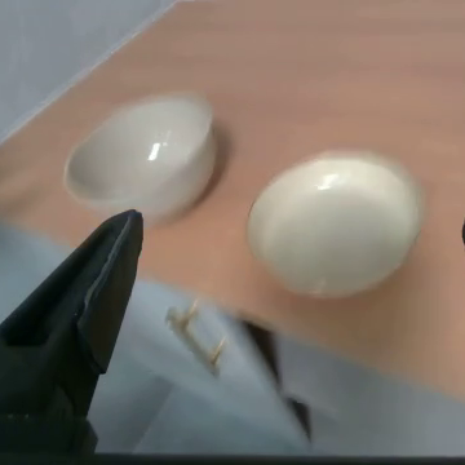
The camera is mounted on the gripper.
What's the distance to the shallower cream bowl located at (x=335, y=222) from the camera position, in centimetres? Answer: 35.1 cm.
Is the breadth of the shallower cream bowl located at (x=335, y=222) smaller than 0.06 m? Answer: No.
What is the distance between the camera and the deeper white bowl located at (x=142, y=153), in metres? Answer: 0.459 m.
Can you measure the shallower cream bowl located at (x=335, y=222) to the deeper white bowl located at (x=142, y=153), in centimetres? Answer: 23.5 cm.
